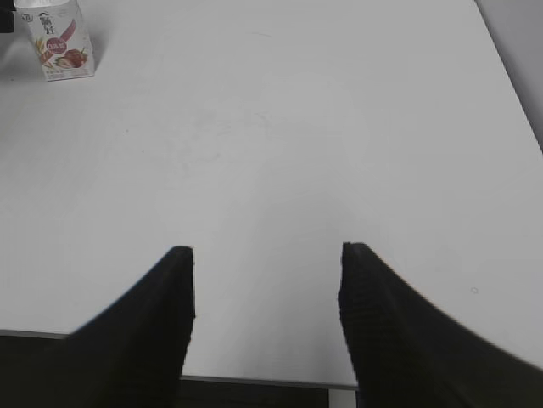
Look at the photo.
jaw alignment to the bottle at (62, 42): left 0.210 m / up 0.030 m
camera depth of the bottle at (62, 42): 0.441 m
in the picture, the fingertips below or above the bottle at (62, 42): below
